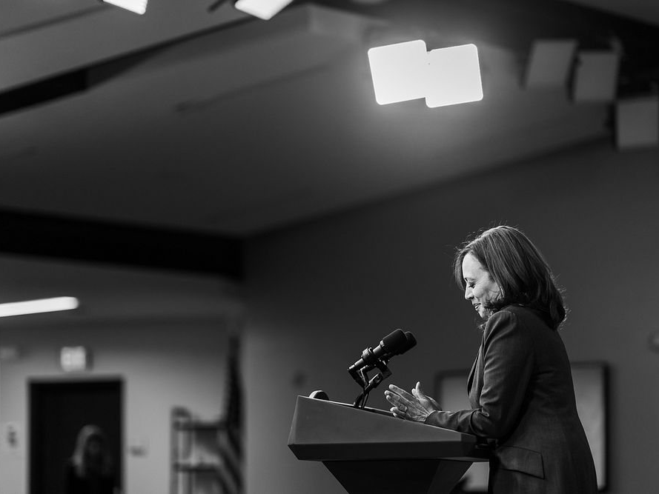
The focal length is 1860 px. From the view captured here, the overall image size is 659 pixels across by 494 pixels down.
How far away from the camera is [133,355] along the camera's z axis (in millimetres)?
18952

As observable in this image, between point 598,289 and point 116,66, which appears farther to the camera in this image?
point 598,289

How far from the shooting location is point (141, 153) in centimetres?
1085

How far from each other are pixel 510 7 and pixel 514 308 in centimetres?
481

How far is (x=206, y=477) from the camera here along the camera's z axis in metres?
18.0

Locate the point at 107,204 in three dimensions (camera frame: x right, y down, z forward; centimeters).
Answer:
(-154, -30, 1295)

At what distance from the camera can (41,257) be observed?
13060mm

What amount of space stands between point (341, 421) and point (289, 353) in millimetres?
11274

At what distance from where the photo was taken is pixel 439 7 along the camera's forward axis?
27.2ft

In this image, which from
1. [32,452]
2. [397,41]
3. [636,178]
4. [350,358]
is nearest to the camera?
[397,41]

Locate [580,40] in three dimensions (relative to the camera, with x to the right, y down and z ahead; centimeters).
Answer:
(119, -98, 887)

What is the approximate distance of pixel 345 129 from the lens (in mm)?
10496

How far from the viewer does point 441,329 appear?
12.6 metres

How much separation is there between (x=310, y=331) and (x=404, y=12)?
6721mm

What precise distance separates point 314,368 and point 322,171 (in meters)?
2.73

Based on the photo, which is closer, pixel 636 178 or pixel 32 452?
pixel 636 178

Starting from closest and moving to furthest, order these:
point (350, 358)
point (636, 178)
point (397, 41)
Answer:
point (397, 41), point (636, 178), point (350, 358)

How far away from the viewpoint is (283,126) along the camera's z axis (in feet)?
33.8

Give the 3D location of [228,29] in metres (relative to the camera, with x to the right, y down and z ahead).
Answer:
(-0.44, -0.94, 8.05)

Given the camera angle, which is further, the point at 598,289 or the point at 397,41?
the point at 598,289

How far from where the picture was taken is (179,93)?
29.5ft

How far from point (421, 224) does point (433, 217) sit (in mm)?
187

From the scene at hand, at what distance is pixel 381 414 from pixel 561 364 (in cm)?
39
